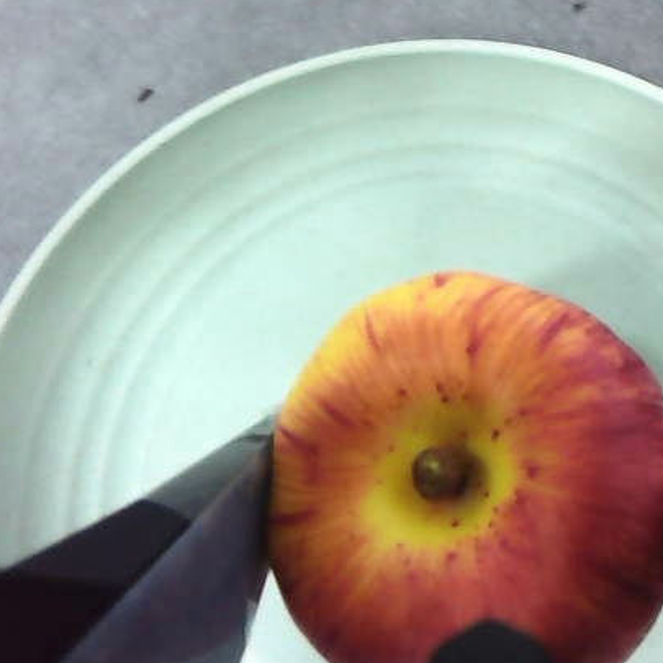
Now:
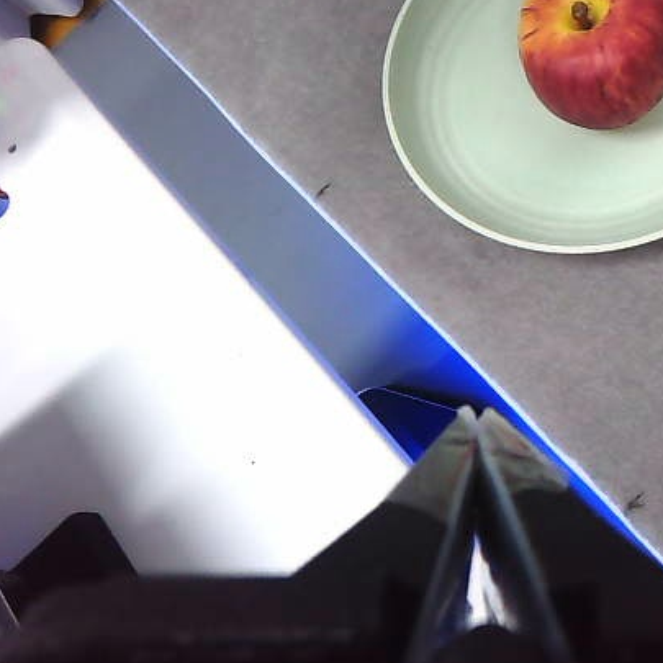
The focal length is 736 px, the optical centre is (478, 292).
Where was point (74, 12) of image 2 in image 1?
out of view
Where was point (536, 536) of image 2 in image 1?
on the gripper
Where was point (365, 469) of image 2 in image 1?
out of view
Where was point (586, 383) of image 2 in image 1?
out of view
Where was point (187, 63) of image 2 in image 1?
out of view
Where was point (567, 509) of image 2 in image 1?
on the gripper
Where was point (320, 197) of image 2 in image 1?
out of view
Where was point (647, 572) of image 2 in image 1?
on the gripper
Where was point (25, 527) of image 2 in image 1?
out of view
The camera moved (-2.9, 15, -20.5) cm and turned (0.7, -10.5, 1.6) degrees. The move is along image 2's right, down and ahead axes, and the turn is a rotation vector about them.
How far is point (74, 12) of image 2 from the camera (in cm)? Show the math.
Same point in image 1: out of view, so can't triangulate
Depth by eye ≈ 145.4 cm
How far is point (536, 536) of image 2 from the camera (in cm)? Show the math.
Same point in image 1: it moves with the camera, so can't triangulate
Depth by eye ≈ 8.8 cm
